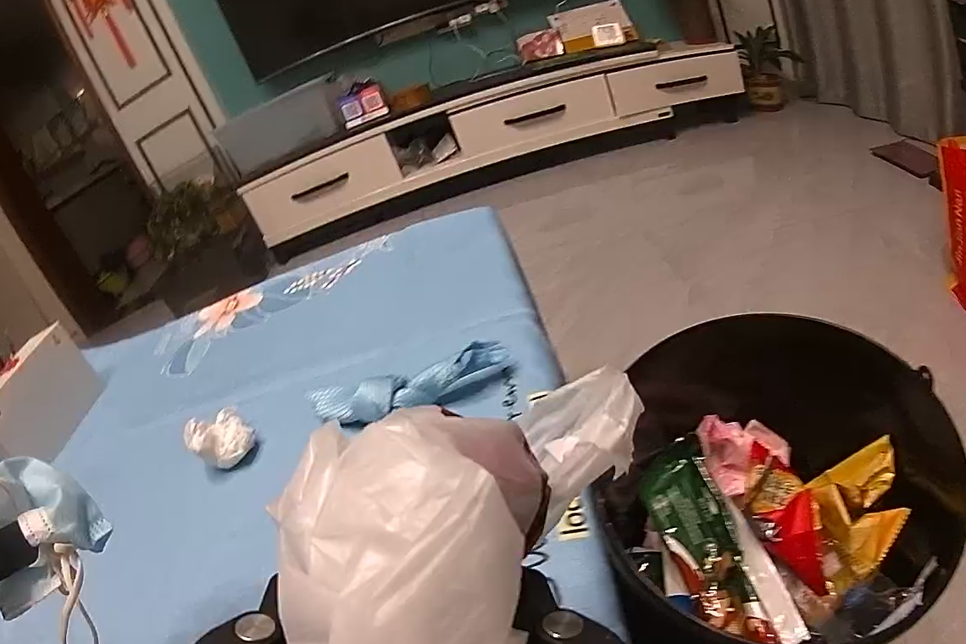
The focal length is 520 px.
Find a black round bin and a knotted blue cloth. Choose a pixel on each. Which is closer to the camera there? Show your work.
Black round bin: at (830, 390), depth ≈ 26.0 cm
Knotted blue cloth: at (477, 363), depth ≈ 32.6 cm
Depths: 26.0 < 32.6
Closer: black round bin
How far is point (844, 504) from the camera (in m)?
0.224
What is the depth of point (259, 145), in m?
1.741
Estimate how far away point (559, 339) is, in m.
1.028
